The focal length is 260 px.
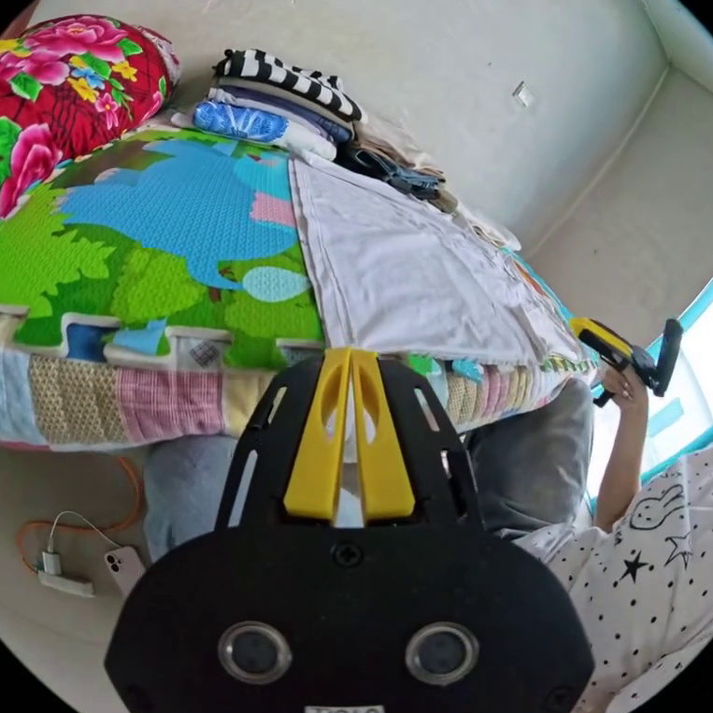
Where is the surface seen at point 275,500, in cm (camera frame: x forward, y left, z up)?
(6.2, 2.1, -3.8)

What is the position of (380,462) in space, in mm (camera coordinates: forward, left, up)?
(73, -7, -31)

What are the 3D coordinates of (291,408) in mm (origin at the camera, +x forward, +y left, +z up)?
(88, 23, -18)

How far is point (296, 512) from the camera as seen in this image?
0.061 metres

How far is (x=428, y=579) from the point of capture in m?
0.041

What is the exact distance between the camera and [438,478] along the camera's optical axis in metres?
0.067

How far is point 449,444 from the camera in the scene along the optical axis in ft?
0.254

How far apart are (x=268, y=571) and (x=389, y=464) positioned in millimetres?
43

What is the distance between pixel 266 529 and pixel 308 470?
22 mm

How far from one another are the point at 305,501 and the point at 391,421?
0.038 meters

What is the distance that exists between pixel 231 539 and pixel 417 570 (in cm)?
4.1

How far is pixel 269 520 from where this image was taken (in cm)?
5.7

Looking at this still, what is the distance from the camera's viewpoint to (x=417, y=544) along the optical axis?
0.157ft

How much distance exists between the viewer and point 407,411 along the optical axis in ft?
0.290

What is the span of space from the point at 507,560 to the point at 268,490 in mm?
62

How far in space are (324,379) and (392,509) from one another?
0.056 metres

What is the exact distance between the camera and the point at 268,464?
7.0 centimetres

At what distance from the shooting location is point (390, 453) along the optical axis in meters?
0.075
